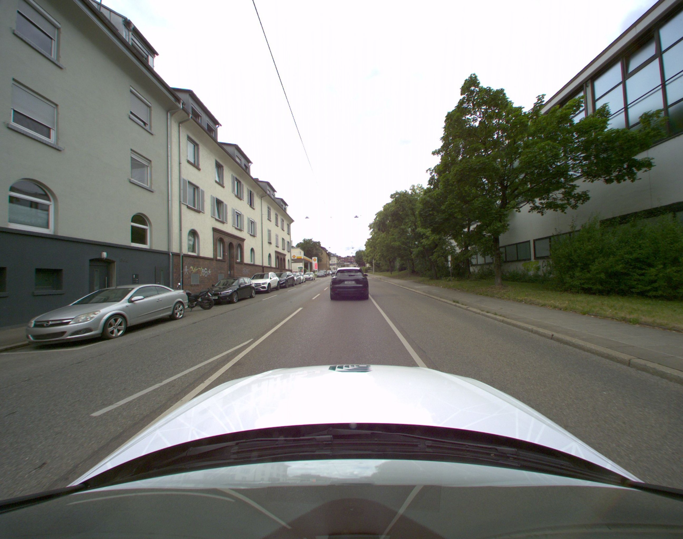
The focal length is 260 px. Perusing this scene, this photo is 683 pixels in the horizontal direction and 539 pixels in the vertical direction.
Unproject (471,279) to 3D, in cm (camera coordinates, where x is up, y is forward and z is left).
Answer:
(-86, 2008, -986)

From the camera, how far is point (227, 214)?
2237 cm

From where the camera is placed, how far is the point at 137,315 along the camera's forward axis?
757 cm

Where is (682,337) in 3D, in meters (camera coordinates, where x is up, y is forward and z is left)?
(-1.23, 4.58, -6.02)

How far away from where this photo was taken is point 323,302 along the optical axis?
39.0 feet

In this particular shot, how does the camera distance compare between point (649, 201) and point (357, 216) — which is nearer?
point (649, 201)

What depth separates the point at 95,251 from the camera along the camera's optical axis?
10.6 m

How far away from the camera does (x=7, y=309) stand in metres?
7.80

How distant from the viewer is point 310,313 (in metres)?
9.10

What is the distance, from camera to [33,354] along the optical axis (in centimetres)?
561

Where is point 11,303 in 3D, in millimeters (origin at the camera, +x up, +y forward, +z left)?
(-1083, 7895, 10325)

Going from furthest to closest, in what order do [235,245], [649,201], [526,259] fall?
[235,245] → [526,259] → [649,201]

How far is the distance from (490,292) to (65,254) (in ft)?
57.6

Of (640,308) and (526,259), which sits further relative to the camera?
(526,259)

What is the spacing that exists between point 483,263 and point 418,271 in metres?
14.4

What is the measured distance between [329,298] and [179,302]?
6.61 metres

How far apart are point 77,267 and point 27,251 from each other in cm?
161

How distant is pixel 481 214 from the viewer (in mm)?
11480

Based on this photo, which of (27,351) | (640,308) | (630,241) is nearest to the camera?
(27,351)

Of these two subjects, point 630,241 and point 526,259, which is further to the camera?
point 526,259

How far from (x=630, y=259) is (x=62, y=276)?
2033cm

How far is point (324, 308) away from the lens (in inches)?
400

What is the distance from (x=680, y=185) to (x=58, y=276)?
76.3 ft
